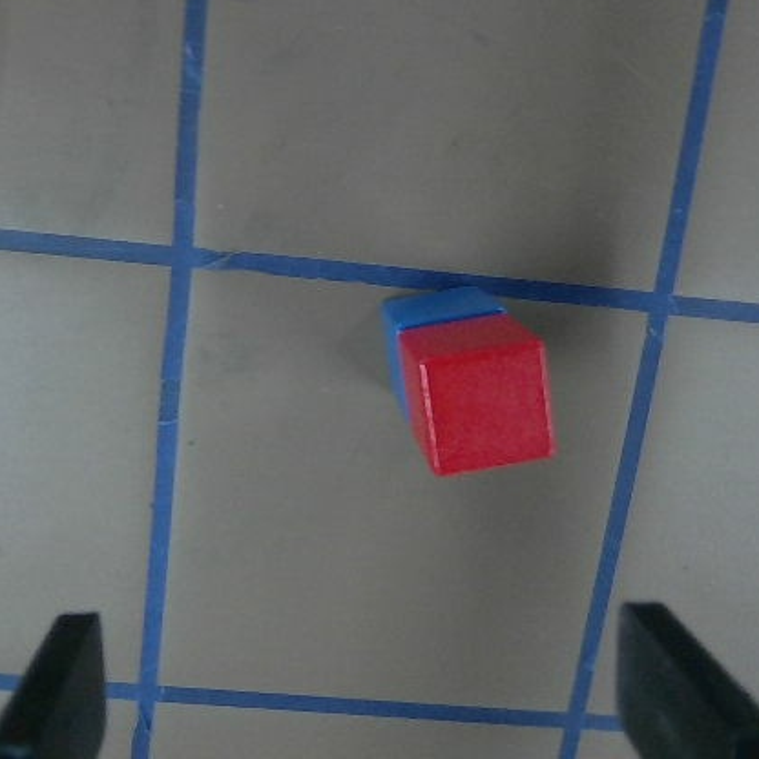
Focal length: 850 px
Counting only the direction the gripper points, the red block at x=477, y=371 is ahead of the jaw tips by 16.9 cm.
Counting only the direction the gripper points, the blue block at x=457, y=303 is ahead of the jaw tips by 23.0 cm.
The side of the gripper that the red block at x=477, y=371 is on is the right.
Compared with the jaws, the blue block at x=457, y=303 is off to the right.
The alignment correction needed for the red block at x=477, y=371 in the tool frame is 5.8 cm right and 2.0 cm up.
